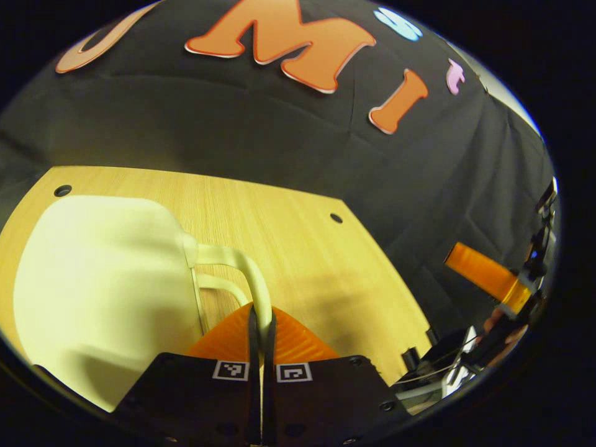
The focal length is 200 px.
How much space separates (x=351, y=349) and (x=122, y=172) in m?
0.715

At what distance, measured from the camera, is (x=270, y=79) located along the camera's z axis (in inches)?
13.80

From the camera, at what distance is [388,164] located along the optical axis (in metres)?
0.812

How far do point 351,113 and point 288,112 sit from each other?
8.73 inches

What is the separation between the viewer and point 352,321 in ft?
1.126

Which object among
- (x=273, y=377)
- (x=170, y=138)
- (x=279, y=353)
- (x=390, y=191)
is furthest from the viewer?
(x=390, y=191)

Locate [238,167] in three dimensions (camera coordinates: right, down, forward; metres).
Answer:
(-0.171, -0.191, 0.548)

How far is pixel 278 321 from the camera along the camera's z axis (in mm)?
117

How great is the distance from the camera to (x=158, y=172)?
43.6cm

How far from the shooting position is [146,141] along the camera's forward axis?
35.8 cm

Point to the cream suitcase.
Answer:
(103,280)

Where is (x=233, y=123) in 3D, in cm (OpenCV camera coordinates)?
(-15.1, -28.9, 42.1)

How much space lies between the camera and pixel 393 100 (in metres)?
0.516

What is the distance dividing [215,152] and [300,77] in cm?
32.2

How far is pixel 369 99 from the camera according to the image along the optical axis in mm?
497

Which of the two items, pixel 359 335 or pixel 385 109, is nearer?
pixel 359 335

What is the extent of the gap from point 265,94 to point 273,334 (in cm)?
51.6

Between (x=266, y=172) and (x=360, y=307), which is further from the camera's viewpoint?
(x=266, y=172)
